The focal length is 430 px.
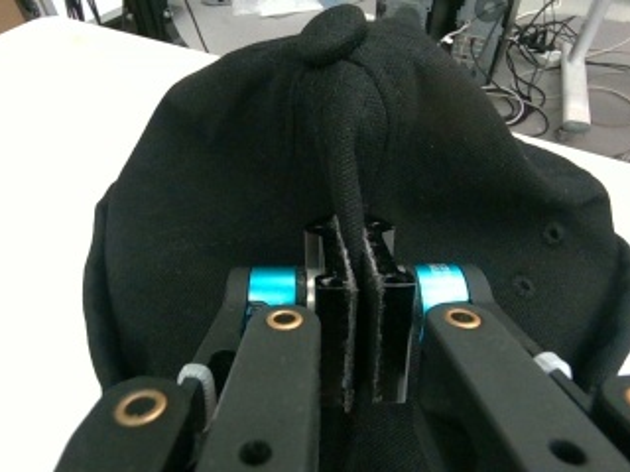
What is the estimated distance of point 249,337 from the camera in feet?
0.218

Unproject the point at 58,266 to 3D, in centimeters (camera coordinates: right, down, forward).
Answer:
(-11.5, 1.4, 18.7)

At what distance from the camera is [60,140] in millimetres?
250

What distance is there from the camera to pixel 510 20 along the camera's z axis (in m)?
1.350

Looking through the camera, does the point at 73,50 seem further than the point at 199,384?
Yes

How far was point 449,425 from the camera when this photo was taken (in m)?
0.068

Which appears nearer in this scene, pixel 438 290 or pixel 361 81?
pixel 438 290

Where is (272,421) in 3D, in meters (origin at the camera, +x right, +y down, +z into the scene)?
(-0.005, 0.022, 0.051)

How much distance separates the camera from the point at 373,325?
0.284 feet

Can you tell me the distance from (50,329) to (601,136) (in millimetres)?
1527

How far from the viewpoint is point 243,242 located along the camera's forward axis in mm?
135

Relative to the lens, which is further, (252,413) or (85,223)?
(85,223)

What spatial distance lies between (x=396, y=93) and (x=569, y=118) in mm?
1385

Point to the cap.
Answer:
[209, 185]

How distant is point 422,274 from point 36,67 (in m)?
0.349

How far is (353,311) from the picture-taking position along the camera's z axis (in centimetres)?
8.5

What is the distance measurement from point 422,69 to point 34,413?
17.0cm

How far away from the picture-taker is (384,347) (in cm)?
8.6
